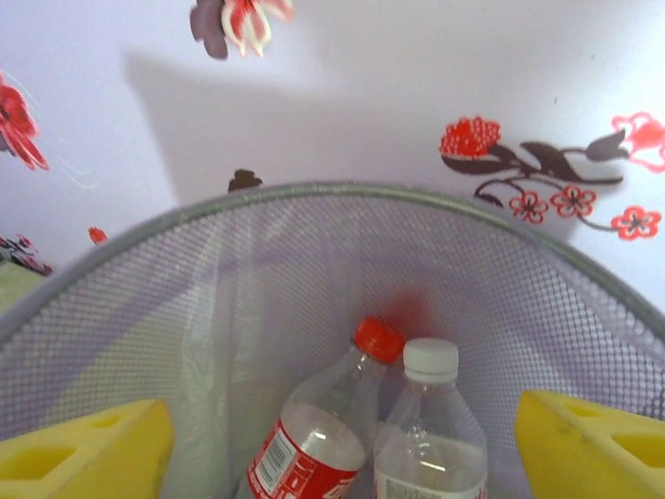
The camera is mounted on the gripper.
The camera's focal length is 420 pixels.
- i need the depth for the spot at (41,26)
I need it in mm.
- about 309 mm
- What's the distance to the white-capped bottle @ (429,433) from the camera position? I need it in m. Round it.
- about 0.24 m
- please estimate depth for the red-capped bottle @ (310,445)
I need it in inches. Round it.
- about 10 in
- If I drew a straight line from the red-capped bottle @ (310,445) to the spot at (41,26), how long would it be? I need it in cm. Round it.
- about 35 cm
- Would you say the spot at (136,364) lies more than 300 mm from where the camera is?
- nope
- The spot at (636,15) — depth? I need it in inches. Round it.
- about 7 in
